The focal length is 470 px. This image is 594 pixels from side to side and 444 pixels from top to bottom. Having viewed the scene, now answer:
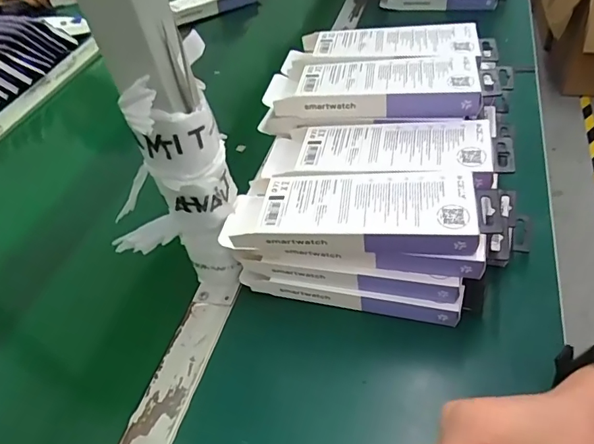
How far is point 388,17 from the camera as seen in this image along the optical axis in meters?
0.896

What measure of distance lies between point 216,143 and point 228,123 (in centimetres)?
111.4

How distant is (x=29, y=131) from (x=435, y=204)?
73.9 cm

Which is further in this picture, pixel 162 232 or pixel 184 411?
pixel 162 232

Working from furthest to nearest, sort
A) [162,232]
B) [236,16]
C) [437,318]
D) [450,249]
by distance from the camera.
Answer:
[236,16] > [162,232] > [437,318] > [450,249]

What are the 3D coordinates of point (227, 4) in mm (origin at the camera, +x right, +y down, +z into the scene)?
(-131, -423, 987)

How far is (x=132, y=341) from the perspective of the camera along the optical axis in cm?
80.6

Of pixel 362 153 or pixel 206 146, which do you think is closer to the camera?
pixel 206 146

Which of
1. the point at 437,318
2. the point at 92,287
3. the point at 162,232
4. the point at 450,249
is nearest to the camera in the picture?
the point at 450,249

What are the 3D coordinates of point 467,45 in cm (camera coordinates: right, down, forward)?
(17.6, -18.0, 48.3)

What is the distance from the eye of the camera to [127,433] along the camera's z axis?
37.7cm

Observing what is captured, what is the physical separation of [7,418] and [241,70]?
0.944 meters

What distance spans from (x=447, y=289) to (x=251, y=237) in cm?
16.4

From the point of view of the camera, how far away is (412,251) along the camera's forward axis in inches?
14.24

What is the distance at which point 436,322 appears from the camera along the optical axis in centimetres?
40.0

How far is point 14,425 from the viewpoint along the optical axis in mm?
739

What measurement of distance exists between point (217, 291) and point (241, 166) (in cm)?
110.0

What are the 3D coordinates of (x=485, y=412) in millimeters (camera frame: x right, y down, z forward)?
(91, 92, 212)

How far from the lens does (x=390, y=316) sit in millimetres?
415

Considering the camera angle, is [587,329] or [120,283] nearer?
[120,283]

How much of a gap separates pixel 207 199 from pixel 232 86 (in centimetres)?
102.0

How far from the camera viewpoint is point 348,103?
0.450m

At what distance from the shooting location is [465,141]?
1.346 feet
